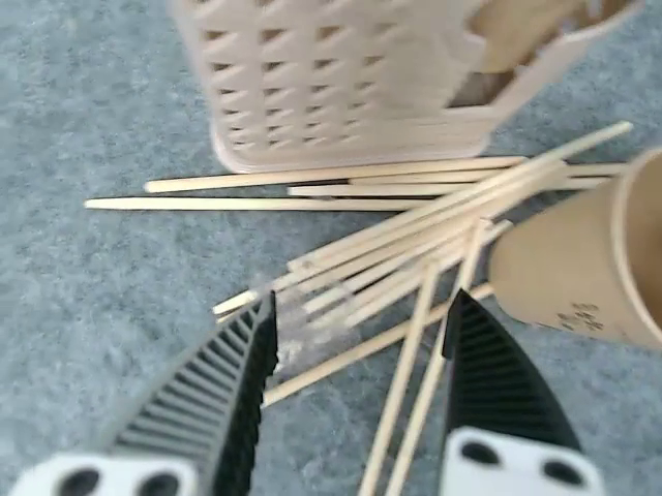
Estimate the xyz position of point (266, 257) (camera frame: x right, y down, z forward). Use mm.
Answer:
(-29, 3, 212)

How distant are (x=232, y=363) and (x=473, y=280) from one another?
5.55 inches

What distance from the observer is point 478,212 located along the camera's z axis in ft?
0.69

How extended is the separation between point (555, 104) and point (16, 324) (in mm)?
268

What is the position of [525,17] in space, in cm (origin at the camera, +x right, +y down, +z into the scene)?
(5.8, -7.0, 14.0)

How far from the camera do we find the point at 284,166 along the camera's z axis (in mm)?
216

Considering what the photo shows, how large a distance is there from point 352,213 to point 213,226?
0.06 meters

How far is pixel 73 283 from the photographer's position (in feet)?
0.69

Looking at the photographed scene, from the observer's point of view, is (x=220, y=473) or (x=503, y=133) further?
(x=503, y=133)

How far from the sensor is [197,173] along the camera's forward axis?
0.22 meters

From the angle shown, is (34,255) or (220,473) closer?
(220,473)

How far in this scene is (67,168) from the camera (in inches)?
8.50

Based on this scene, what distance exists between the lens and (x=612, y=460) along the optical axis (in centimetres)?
20.8

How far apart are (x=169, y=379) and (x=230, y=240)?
0.12m

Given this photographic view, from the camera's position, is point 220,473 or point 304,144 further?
point 304,144

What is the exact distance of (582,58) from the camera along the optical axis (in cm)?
22.8

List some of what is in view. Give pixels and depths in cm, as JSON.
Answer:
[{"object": "chopsticks", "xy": [415, 249], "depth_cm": 20.8}]

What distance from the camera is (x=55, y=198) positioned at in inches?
8.42
